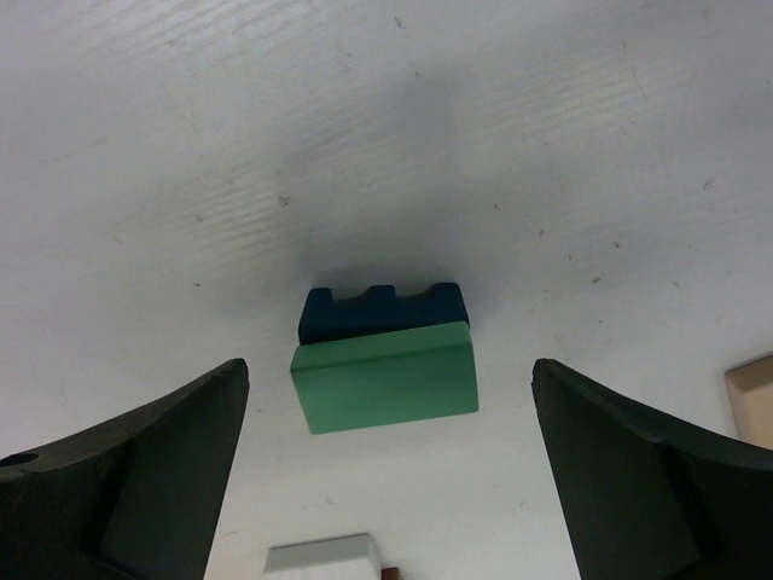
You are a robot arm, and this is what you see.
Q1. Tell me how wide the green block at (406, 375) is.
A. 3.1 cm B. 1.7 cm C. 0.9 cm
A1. A

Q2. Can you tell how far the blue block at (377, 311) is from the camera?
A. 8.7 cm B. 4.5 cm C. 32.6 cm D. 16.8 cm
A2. D

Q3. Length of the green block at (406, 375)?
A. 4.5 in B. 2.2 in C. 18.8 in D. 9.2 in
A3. B

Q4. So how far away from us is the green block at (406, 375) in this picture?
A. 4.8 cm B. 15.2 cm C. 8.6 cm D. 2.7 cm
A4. B

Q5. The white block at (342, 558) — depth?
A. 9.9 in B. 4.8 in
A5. A

